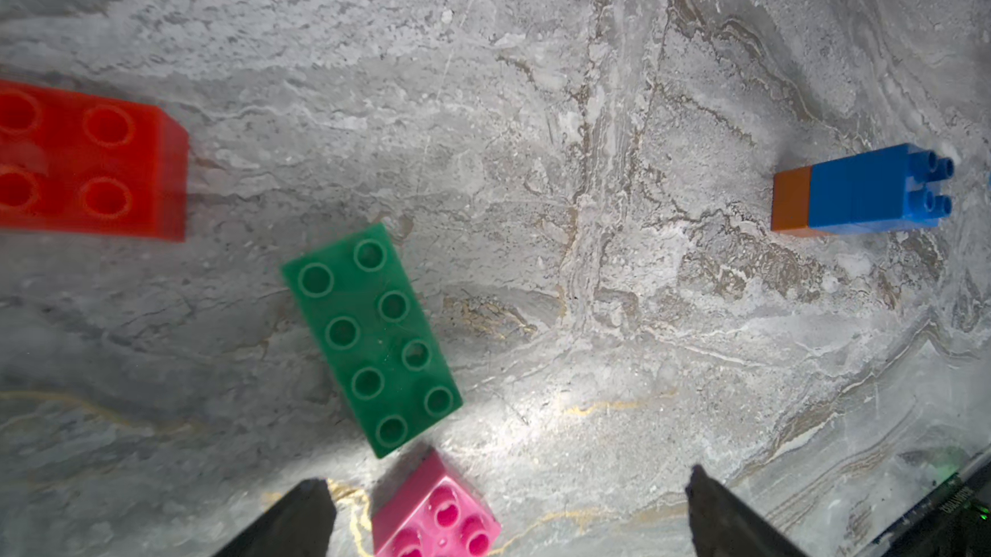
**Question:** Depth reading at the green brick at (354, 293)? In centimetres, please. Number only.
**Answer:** 11.5

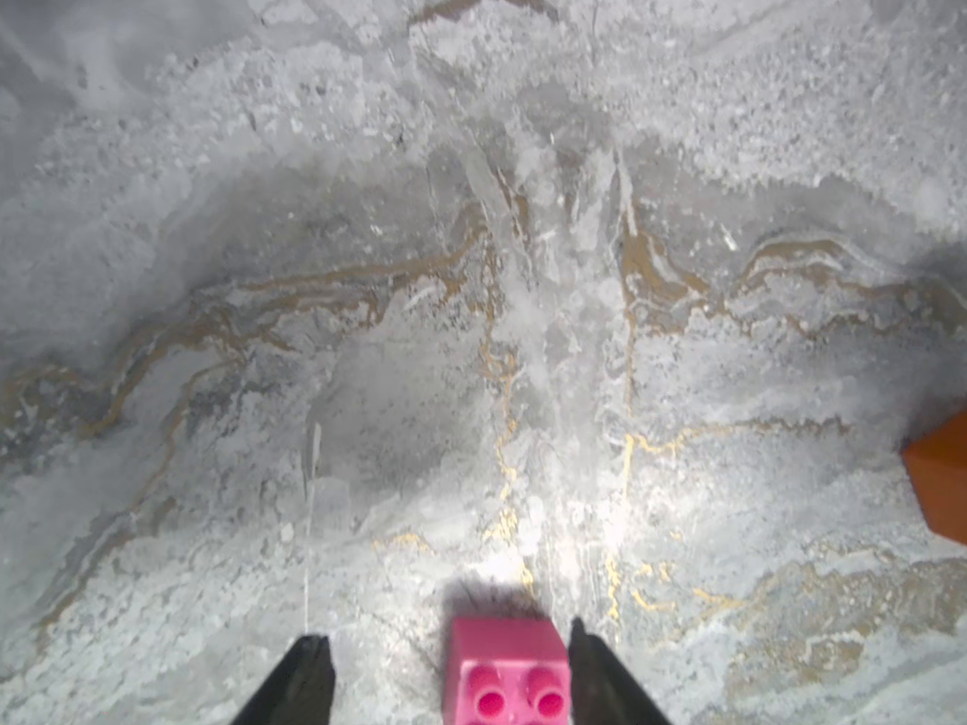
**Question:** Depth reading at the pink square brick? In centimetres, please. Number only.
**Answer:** 12.6

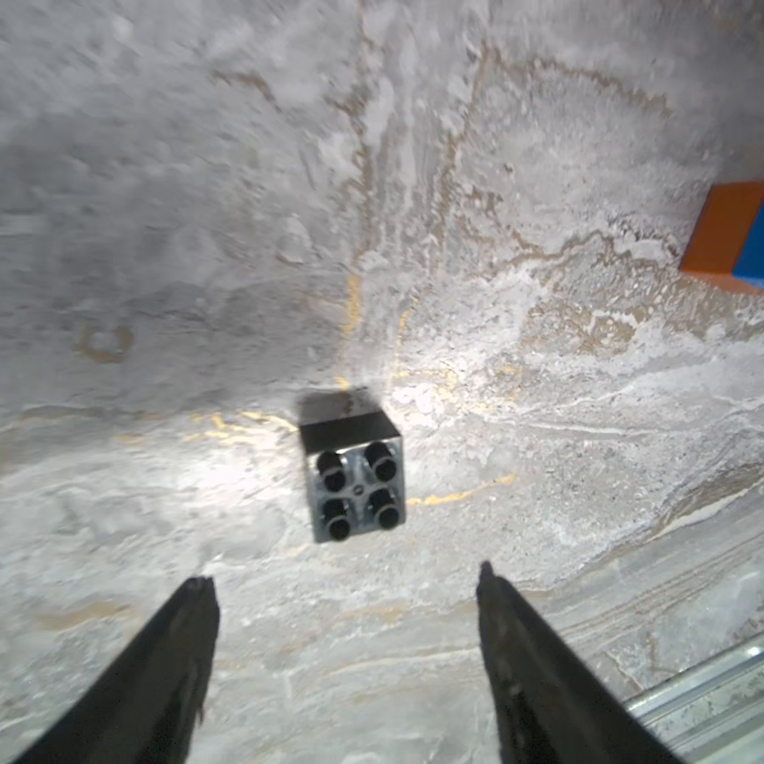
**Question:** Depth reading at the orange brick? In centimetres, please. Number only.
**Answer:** 14.7

